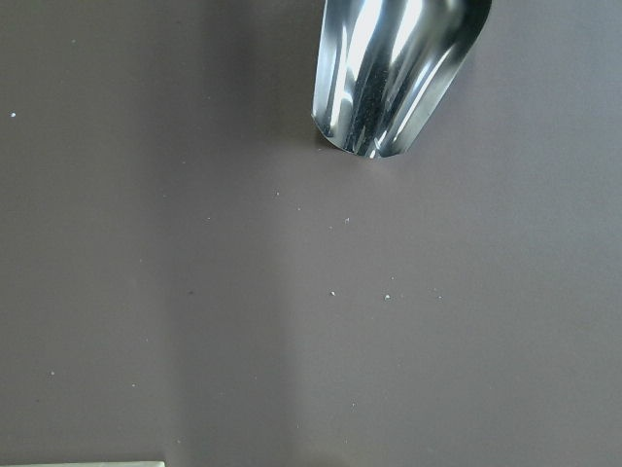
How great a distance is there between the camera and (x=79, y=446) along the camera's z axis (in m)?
0.36

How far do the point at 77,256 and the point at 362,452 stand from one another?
26.2cm

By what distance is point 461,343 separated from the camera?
32.7 centimetres

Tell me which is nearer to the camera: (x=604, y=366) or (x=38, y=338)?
(x=604, y=366)

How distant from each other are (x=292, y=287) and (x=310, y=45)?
170 millimetres

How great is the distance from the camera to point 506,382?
32.9 cm

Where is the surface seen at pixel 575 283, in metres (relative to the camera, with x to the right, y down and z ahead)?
(0.186, 0.036, 0.316)

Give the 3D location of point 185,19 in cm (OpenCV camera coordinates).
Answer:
(-8.8, -14.7, 31.1)

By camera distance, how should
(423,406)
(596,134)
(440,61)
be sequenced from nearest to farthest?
1. (440,61)
2. (596,134)
3. (423,406)

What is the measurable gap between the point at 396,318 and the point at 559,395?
13.2 centimetres

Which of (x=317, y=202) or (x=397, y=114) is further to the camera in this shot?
(x=317, y=202)

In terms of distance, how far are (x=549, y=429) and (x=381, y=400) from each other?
0.12m

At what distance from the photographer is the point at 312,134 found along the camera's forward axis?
315mm

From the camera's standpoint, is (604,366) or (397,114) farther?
(604,366)

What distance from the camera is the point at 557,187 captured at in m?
0.31

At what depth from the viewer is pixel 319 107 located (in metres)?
0.29

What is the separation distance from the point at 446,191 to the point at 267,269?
0.456 ft

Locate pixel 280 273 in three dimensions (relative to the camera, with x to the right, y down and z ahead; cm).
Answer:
(-2.3, 3.1, 32.9)

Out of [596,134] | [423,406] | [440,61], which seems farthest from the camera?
[423,406]

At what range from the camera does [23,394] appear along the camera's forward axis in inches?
13.94

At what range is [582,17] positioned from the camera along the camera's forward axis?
0.965 ft

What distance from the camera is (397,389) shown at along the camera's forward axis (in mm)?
334

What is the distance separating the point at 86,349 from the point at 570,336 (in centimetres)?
36.0
